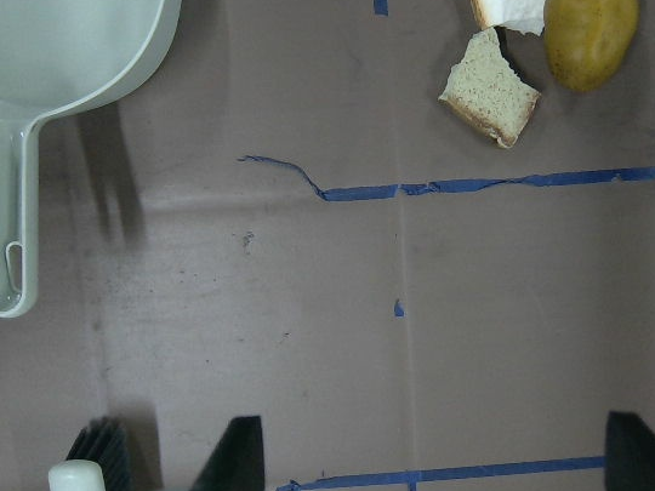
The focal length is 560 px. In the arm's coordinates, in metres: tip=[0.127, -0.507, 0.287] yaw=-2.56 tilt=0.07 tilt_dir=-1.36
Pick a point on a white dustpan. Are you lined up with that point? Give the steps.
White dustpan: pixel (90, 0)
Going straight down, the gripper lands at: (397, 280)
Offset right in the picture ≈ -0.229 m
Offset up in the picture ≈ 0.220 m
Picture right, in the arm's axes = (cos(yaw), sin(yaw)) = (cos(-2.56), sin(-2.56)) = (-0.836, -0.549)
Picture up, in the arm's axes = (-sin(yaw), cos(yaw)) = (0.549, -0.836)
Move = offset right · picture right + offset up · picture up = -0.229 · (-0.836, -0.549) + 0.220 · (0.549, -0.836) = (0.312, -0.058) m
Goal = tip + move = (0.127, -0.507) + (0.312, -0.058) = (0.439, -0.565) m
Length of the move = √(0.312² + (-0.058)²) = 0.317 m
Lined up (within 0.02 m)? 0.317 ≥ 0.02, so no
